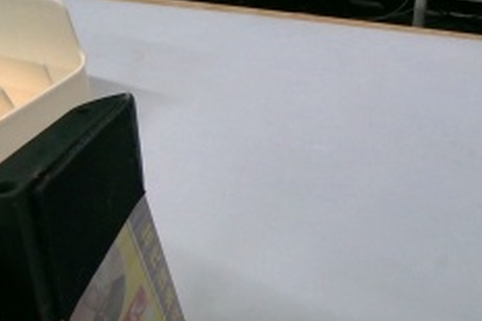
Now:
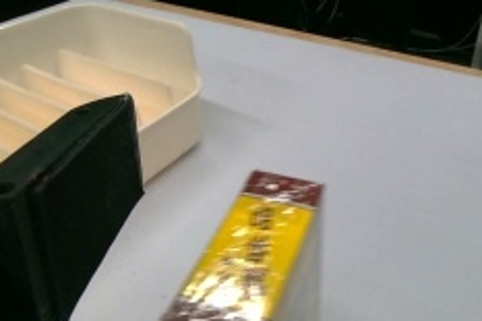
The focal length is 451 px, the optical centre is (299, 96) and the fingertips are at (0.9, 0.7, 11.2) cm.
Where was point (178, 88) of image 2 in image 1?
[57, 66]
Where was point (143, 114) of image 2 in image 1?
[16, 97]
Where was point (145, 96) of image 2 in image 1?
[21, 78]
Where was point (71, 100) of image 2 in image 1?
out of view
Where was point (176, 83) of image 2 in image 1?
[55, 62]
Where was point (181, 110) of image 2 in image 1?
[60, 90]
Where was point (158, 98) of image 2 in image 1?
[35, 79]
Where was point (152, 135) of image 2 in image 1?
[26, 119]
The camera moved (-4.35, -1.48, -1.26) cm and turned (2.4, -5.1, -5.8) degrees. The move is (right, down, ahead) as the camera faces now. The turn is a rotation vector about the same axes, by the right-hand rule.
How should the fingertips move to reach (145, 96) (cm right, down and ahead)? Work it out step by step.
Match in image 1: (21, 78)
Lens distortion: small
Corrected for the turn = (21, 78) rotated by (-2.4, 5.1, 5.8) degrees = (76, 73)
Parallax in x = 76 − 145 = -69 px
Pixels from centre = 76 − 299 = -223 px
Depth = (focal length × move right − pixels from centre × move ahead) ÷ parallax = (451 × (-4.35) − (-223) × (-1.26)) ÷ (-69) = (-1961.85 − 280.98) ÷ (-69) = -2242.83 ÷ (-69) = 32.5 cm
Right of the camera = (x − centre x) × depth ÷ focal length = (145 − 299) × 32.5 ÷ 451 = -11.1 cm
Down from the camera = (y − centre y) × depth ÷ focal length = (96 − 96) × 32.5 ÷ 451 = 0.0 cm
Offset = (right, down, depth) − fingertips = (-11.1, 0.0, 32.5) − (0.9, 0.7, 11.2) = (-12.0, -0.7, 21.3) cm
Between the fingers? no
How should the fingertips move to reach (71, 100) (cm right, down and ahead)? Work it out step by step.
Match in image 1: out of view, so can't triangulate
Estimated depth ≈ 31.9 cm
Right of the camera = (x − centre x) × depth ÷ focal length = (71 − 299) × 31.9 ÷ 451 = -16.1 cm
Down from the camera = (y − centre y) × depth ÷ focal length = (100 − 96) × 31.9 ÷ 451 = 0.3 cm
Offset = (right, down, depth) − fingertips = (-16.1, 0.3, 31.9) − (0.9, 0.7, 11.2) = (-17.0, -0.4, 20.7) cm
Between the fingers? no
